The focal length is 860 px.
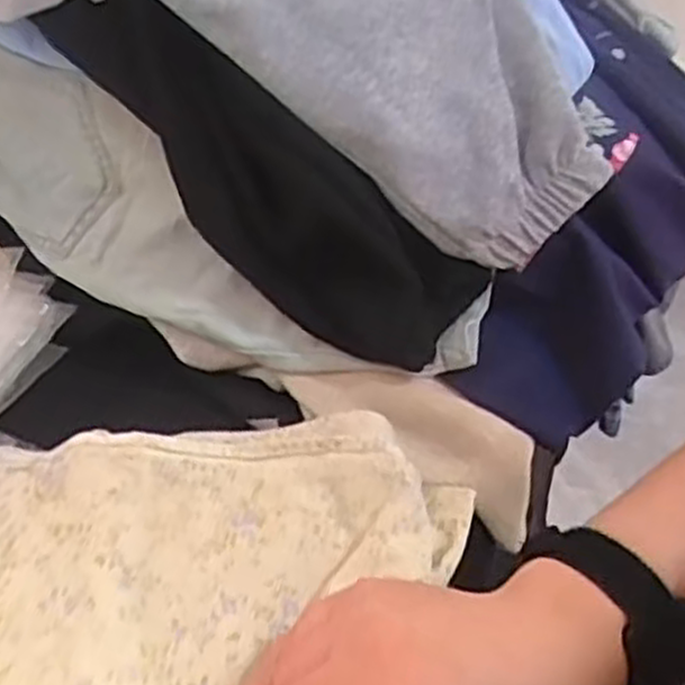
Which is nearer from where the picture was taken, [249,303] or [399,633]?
[399,633]

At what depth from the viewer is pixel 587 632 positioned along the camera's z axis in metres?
0.32

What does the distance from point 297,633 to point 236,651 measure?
0.122ft

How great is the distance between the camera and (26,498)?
15.53 inches

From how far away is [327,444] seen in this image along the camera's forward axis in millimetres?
413

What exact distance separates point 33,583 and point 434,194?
28.0 centimetres

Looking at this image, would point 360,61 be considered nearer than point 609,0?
Yes

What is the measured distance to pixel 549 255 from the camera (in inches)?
20.43

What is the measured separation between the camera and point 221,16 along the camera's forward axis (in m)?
0.45

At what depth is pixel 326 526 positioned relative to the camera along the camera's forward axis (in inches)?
15.34

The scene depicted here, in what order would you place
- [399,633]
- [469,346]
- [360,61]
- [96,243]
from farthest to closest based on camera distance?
[96,243] > [469,346] > [360,61] > [399,633]

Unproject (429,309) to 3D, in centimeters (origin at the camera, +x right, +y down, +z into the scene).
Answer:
(4.9, -1.9, 48.7)

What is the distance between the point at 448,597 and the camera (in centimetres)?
34.0

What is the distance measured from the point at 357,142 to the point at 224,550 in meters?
0.23

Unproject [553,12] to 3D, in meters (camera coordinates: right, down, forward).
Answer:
(0.125, -0.195, 0.497)

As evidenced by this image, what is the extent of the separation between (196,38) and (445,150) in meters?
0.15

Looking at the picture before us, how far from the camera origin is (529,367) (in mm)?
518

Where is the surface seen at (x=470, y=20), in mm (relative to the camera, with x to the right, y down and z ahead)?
(75, -186, 485)

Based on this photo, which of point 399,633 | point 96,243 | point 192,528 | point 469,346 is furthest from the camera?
point 96,243

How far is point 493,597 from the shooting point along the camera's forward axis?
0.34 m

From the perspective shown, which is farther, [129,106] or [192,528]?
[129,106]

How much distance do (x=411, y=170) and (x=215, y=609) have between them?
24.7 cm
